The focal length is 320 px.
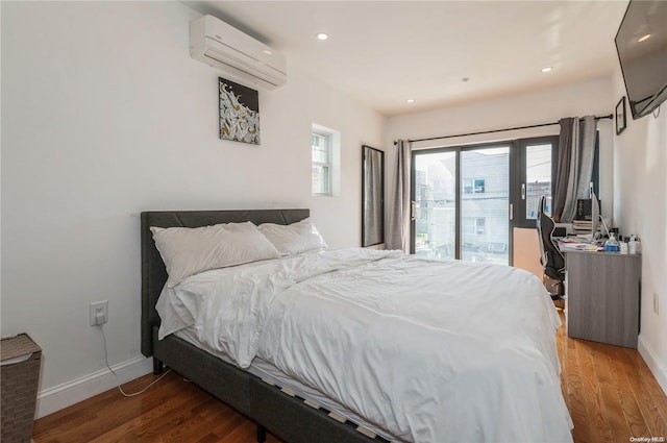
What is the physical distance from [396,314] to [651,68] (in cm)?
191

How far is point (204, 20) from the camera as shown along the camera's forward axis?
2.30m

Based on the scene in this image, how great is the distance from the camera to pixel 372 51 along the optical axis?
3062 millimetres

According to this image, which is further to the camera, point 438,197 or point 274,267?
point 438,197

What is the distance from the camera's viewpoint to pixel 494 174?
14.9 ft

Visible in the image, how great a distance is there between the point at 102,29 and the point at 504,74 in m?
3.75

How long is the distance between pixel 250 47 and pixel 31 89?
1.45 m

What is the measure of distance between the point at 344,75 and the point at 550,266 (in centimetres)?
309

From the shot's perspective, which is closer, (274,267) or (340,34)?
(274,267)

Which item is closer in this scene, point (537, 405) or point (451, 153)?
point (537, 405)

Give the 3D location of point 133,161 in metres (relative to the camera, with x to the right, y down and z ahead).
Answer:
(-1.34, -0.40, 2.12)

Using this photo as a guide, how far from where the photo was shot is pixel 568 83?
3.85 meters

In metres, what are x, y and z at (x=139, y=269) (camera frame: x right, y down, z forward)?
(-1.33, 0.33, 2.17)

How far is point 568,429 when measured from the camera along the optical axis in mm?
888

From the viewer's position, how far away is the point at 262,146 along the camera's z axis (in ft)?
10.1

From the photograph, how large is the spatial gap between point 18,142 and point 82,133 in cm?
30

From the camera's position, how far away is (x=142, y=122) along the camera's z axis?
2164mm

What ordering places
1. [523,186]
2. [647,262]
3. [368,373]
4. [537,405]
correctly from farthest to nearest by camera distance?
1. [523,186]
2. [647,262]
3. [368,373]
4. [537,405]

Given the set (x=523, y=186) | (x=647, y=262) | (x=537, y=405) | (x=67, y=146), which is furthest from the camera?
(x=523, y=186)

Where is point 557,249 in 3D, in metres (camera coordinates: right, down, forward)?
(2.34, 0.29, 3.32)

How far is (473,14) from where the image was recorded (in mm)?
2482

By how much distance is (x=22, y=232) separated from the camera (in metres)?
1.69

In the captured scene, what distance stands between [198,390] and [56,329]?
0.88 m
